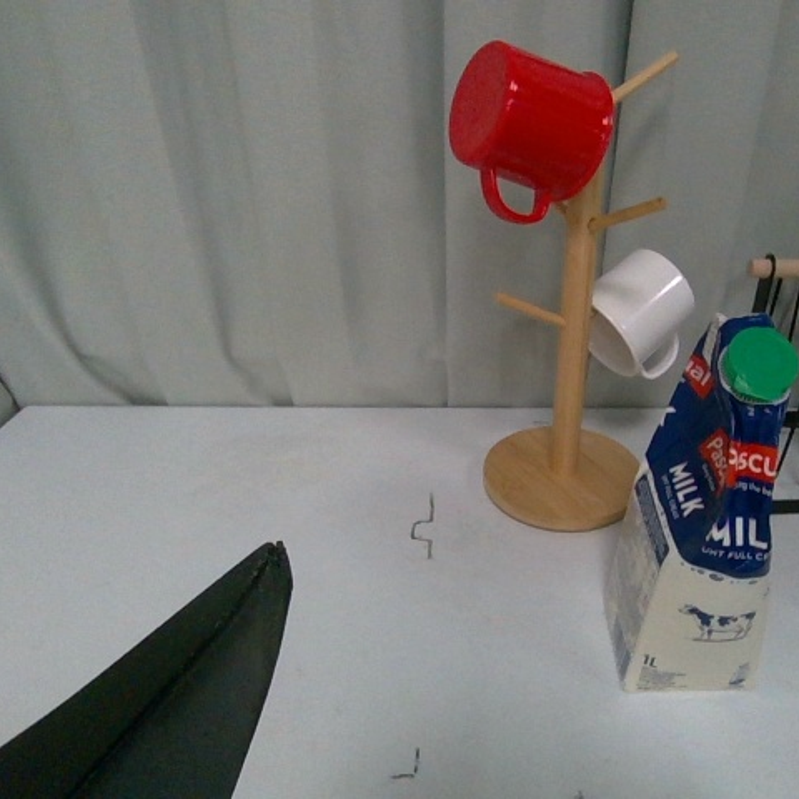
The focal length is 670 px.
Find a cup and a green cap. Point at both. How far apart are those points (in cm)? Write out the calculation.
Cup: at (643, 298), depth ≈ 44.7 cm
Green cap: at (761, 362), depth ≈ 26.6 cm
Gap in the image plane ≈ 5.6 cm
Depth gap = 44.7 - 26.6 = 18.1 cm
Straight-line distance = √(gap in the image plane² + depth gap²) = √(5.6² + 18.1²) = 18.9 cm
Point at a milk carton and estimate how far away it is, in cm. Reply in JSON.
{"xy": [686, 586], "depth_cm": 30.2}
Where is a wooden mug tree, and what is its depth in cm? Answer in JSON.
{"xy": [561, 475], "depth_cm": 50.9}
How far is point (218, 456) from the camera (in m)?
0.55
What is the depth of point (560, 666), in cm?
37.9
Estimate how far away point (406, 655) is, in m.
0.39
